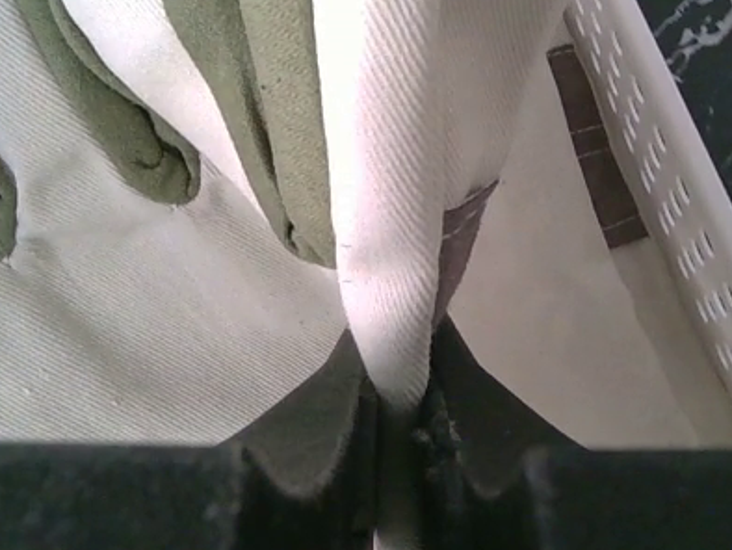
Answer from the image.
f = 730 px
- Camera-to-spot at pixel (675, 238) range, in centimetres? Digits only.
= 21.8
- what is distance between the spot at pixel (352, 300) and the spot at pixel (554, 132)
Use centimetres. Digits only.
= 17.7
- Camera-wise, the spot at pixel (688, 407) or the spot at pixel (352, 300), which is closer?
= spot at pixel (352, 300)
